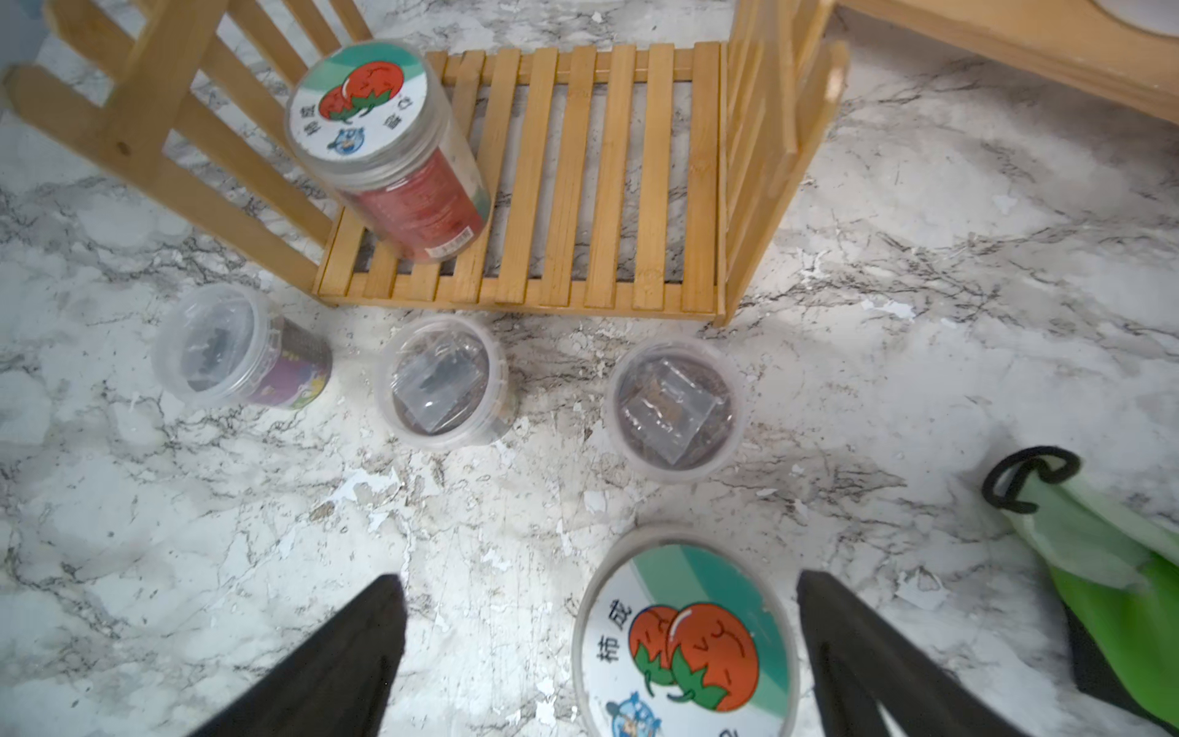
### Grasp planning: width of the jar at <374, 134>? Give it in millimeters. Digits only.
75

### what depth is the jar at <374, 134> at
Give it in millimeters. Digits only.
208

